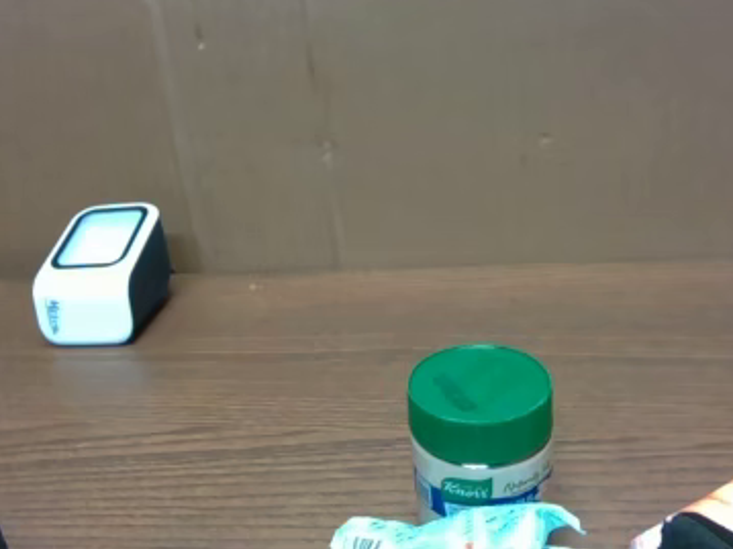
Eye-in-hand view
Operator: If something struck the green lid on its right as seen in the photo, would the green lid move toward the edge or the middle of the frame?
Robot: The middle.
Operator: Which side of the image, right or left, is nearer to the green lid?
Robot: Right.
